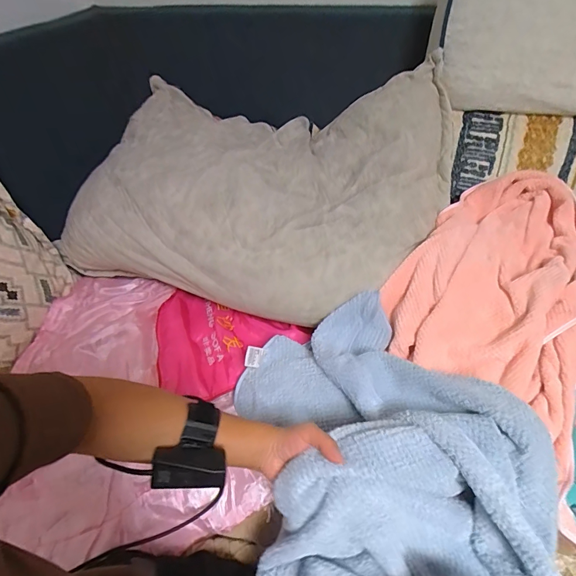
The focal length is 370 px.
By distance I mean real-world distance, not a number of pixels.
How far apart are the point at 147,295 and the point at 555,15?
83.9 cm

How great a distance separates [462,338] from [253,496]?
37.4 centimetres

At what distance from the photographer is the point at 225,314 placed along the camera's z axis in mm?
716

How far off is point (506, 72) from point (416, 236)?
32.6cm

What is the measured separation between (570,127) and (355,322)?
0.535 m

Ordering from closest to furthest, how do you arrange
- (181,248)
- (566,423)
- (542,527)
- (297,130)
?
(542,527) < (566,423) < (181,248) < (297,130)

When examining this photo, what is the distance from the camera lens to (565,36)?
572mm

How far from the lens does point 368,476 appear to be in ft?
1.184

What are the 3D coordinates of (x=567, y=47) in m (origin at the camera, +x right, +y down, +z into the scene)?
(0.442, -0.381, 0.580)

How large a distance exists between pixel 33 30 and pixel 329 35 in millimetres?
714

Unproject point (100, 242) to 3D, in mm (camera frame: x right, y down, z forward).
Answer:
(-363, -89, 712)

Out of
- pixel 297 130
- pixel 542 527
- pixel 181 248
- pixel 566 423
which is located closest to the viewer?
pixel 542 527

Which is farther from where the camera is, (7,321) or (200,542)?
(7,321)

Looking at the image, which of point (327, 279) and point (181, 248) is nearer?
point (327, 279)

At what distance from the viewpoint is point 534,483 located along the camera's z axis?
1.250 feet

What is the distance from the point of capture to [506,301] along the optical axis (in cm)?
55.9

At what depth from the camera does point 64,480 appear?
0.534 m

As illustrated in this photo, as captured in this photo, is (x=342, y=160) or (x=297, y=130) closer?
(x=342, y=160)

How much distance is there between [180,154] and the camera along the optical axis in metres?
0.700

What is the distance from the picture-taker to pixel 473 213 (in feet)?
2.260

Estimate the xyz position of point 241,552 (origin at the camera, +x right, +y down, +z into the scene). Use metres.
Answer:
(-0.062, 0.352, 0.489)

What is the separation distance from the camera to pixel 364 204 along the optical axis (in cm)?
61.2

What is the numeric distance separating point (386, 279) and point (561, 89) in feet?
1.490
